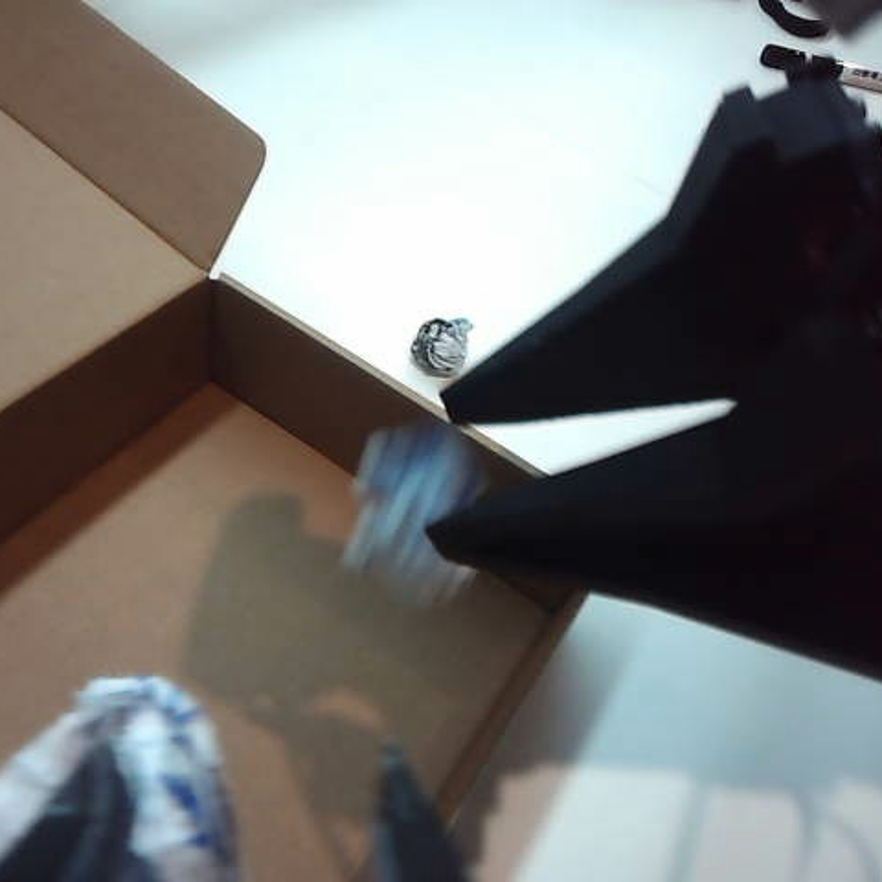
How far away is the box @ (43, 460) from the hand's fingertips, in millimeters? 238
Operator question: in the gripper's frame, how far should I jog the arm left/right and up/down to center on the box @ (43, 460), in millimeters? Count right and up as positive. (-99, -77)
